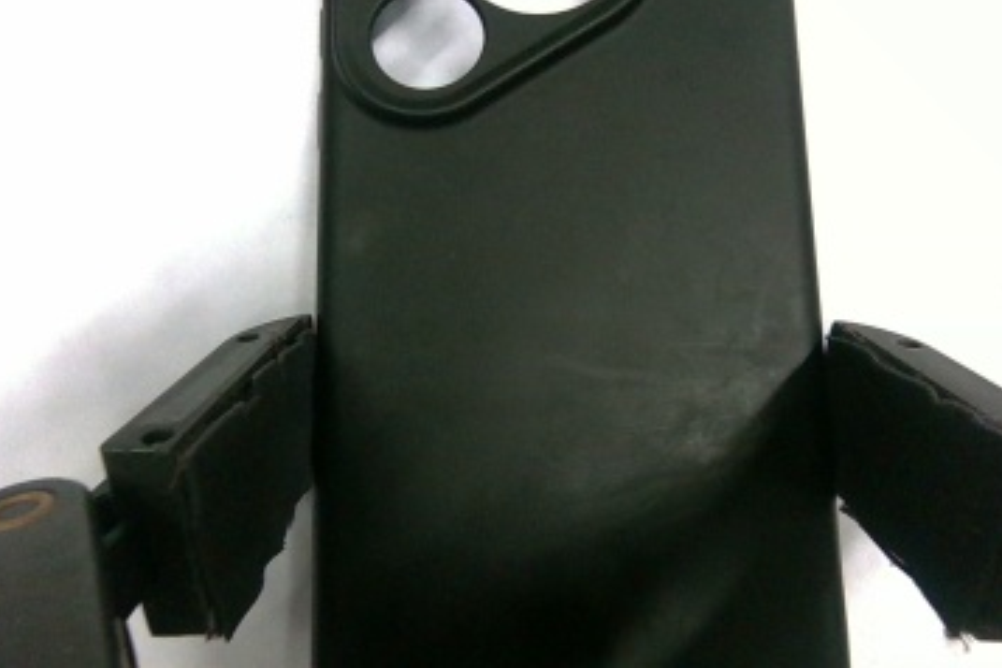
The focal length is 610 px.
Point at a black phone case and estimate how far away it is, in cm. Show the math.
Pixel: (573, 481)
Endpoints: (321, 331), (820, 331)
Apparent size = 820 - 321 = 499 px
Physical size: about 6.9 cm
Depth = focal length * physical size / apparent size = 610 * 6.9 / 499 = 8.4 cm
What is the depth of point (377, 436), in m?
0.08
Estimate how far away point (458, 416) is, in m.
0.08
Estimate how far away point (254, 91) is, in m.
0.11
